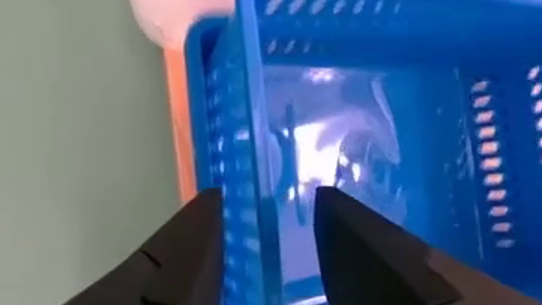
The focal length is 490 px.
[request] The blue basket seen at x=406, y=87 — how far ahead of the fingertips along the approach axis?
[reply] About 122 mm.
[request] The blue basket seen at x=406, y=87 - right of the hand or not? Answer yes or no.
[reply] Yes.
